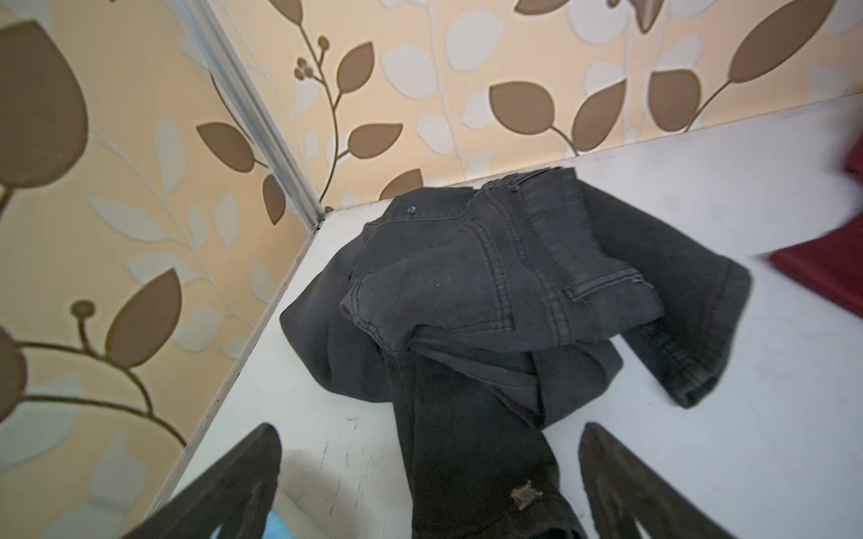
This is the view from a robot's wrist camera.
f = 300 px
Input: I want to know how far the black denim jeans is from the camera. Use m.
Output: 0.216 meters
